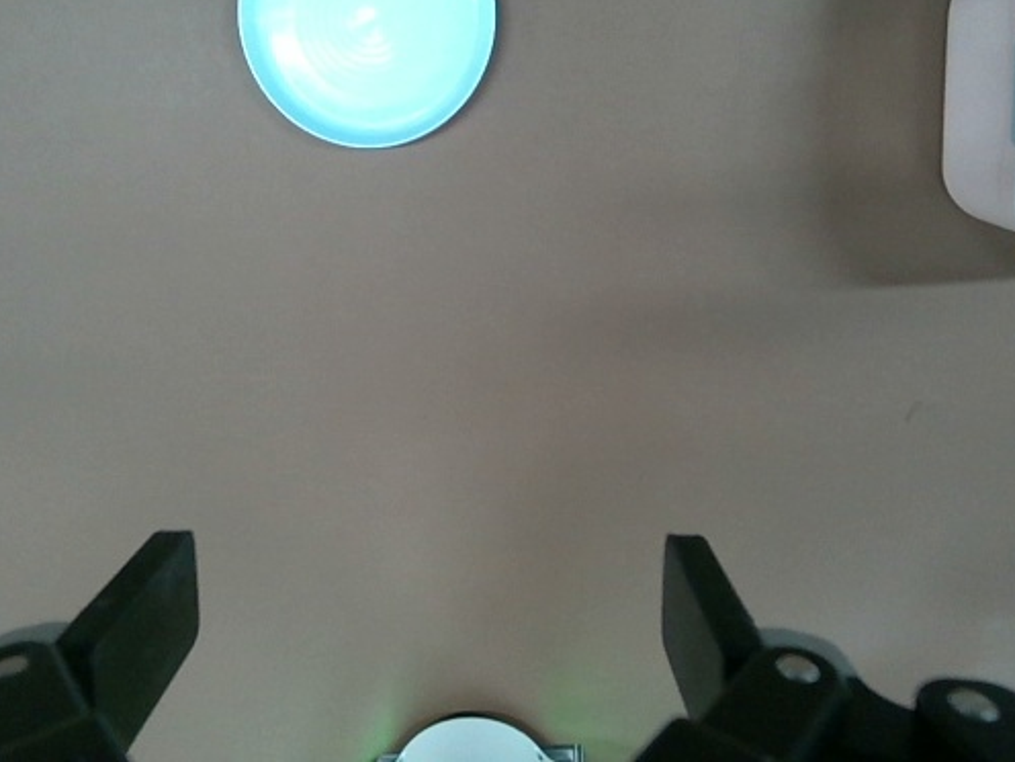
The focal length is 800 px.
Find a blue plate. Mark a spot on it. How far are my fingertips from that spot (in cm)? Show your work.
Where the fingertips would meet: at (429, 579), depth ≈ 16.4 cm
Blue plate: at (365, 3), depth ≈ 57.4 cm
Forward = object depth − fingertip depth = 57.4 − 16.4 = 41.0 cm
Right of the fingertips ≈ -7.2 cm
Down from the fingertips ≈ -26.2 cm
Straight-line distance = √(forward² + right² + down²) = √(41.0² + (-7.2)² + (-26.2)²) = 49.2 cm
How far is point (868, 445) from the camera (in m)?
0.648
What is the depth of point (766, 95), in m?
0.589
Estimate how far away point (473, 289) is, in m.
0.626
